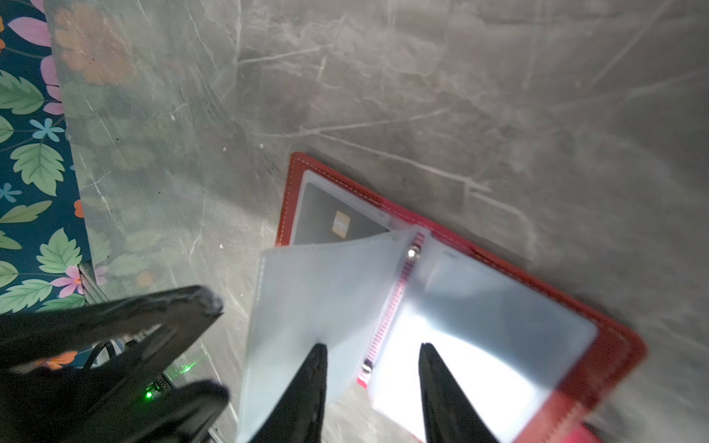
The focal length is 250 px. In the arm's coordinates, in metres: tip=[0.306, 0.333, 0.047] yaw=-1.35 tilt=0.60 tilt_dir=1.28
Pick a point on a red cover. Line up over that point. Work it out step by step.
Red cover: at (614, 354)
Going straight down, the gripper lands at: (400, 315)
Error right in the image ≈ 0.077 m
Error up in the image ≈ 0.009 m (measured in the arm's xy plane; from this camera angle, the point appears below the landing spot)
Image right, in the arm's axes = (cos(yaw), sin(yaw)) = (cos(-1.35), sin(-1.35)) = (0.219, -0.976)
Image up, in the arm's axes = (-sin(yaw), cos(yaw)) = (0.976, 0.219)
Move = error right × image right + error up × image up = 0.077 × (0.219, -0.976) + 0.009 × (0.976, 0.219) = (0.026, -0.073) m
Target = tip + move = (0.306, 0.333) + (0.026, -0.073) = (0.332, 0.260) m
Length of the move = √(0.026² + (-0.073)²) = 0.077 m
Lined up already (within 0.02 m)? 0.077 ≥ 0.02, so no
